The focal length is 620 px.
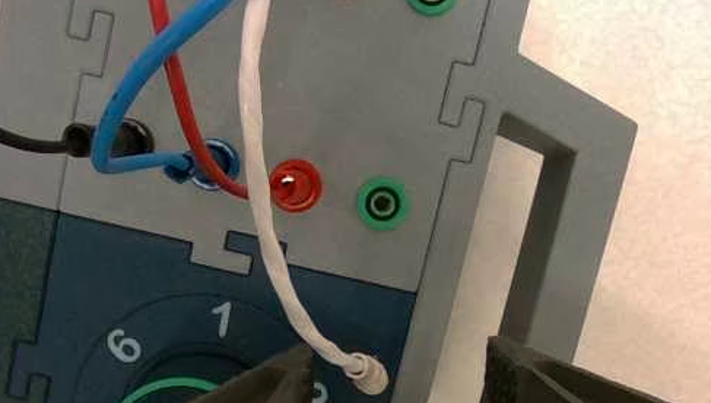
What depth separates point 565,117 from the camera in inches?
6.51

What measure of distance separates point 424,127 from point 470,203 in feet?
0.077

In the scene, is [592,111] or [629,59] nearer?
[592,111]

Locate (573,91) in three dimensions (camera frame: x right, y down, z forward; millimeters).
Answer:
(57, -29, 165)

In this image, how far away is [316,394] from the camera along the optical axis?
6.60 inches

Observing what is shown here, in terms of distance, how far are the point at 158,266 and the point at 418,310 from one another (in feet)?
0.233

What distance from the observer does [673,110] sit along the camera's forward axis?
9.86 inches

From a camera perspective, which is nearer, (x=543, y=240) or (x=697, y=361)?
(x=543, y=240)

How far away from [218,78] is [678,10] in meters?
0.187

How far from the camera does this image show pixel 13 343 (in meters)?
0.168

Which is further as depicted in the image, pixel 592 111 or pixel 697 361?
pixel 697 361

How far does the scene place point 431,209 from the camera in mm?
166

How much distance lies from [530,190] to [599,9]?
75 mm

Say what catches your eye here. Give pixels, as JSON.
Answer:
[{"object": "white wire", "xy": [259, 167]}]

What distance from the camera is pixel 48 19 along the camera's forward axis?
16.6 centimetres

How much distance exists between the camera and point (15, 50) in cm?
16.6

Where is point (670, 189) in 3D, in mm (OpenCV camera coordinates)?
(128, -5, 252)

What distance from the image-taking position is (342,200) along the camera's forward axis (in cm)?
16.6
